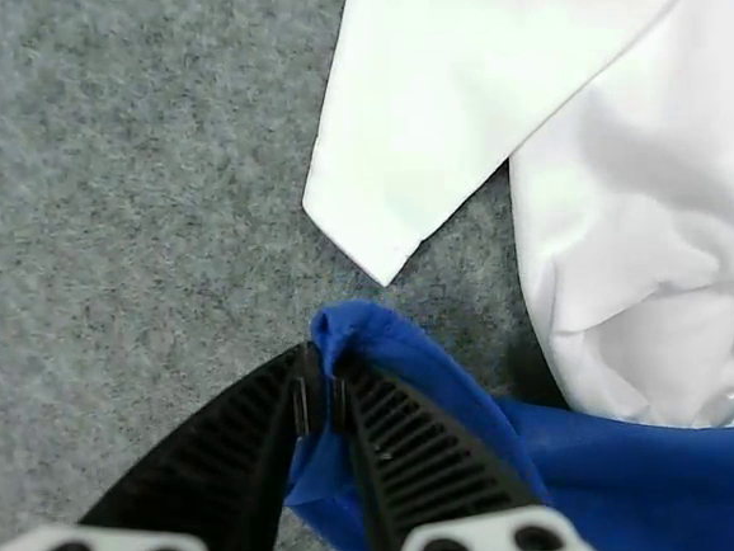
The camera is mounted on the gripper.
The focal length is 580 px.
Q: What's the camera depth reading for the point at column 113, row 439? Roughly is fine. Answer in a sentence.
A: Along the camera's viewing axis, the point at column 113, row 439 is 7 in out.
Q: Where along the depth axis is the white shirt located at column 567, row 121, counting from the camera? Roughly is fine. Answer in a sentence.
A: From the lens, the white shirt located at column 567, row 121 is about 6 in away.
Q: So how far away from us is the point at column 725, row 57 in this picture? Roughly is fine. Answer in a sentence.
A: From the look of it, the point at column 725, row 57 is 5 in from the camera.
